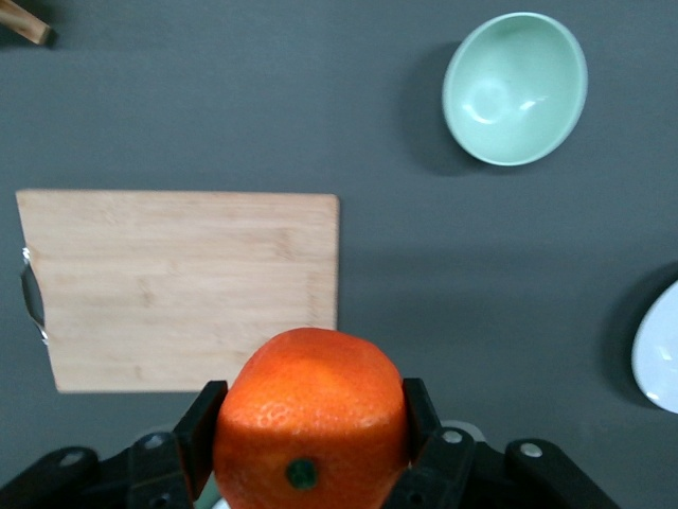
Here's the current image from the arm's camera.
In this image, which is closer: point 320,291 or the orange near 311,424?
It looks like the orange near 311,424 is nearer.

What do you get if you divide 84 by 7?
Dividing 84 by 7 gives 12.

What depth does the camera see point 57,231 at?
The camera is 43.1 cm from point 57,231.

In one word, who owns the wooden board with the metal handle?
Can't tell

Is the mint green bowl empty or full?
It's empty

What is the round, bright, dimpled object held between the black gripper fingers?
It is an orange citrus fruit, such as a mandarin.

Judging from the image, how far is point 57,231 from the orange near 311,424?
I'd say 43.5 cm.

